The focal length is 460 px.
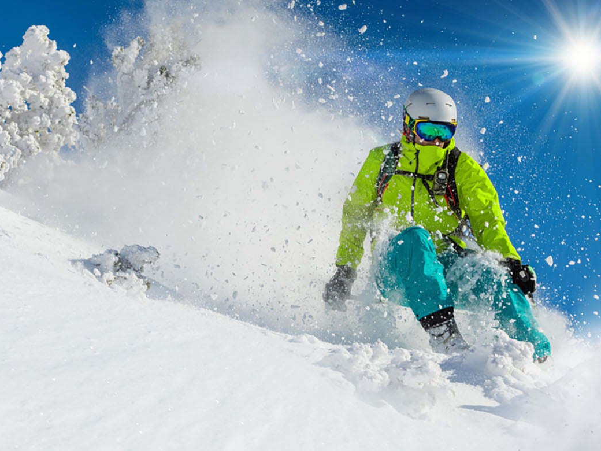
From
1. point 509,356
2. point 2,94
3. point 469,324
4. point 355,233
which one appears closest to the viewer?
point 509,356

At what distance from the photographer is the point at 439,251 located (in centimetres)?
388

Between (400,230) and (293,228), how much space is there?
9.25ft

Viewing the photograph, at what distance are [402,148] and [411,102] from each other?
0.43 m

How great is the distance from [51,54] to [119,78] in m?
3.16

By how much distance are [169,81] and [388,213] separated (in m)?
21.1

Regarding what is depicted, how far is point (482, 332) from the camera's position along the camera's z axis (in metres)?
3.29

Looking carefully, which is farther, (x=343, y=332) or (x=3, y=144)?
(x=3, y=144)

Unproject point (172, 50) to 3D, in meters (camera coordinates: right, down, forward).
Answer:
(-6.35, -8.71, 22.74)

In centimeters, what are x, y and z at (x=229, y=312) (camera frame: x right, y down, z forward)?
(-59, 72, 379)

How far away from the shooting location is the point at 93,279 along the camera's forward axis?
120 inches

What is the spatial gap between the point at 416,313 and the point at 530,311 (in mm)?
783

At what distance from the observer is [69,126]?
74.0 feet

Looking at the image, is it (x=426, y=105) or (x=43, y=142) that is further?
(x=43, y=142)

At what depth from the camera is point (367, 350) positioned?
2248 mm

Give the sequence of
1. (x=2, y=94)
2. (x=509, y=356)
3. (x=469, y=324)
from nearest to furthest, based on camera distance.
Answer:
(x=509, y=356) < (x=469, y=324) < (x=2, y=94)

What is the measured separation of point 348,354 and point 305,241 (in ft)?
15.4

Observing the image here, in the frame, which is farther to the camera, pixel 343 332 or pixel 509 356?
pixel 343 332

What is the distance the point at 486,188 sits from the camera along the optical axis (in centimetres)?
403

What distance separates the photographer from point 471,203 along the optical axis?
3.97 metres

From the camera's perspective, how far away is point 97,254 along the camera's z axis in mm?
4330

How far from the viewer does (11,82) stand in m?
20.1

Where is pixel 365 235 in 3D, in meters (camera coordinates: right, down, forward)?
(0.62, 0.10, 4.37)
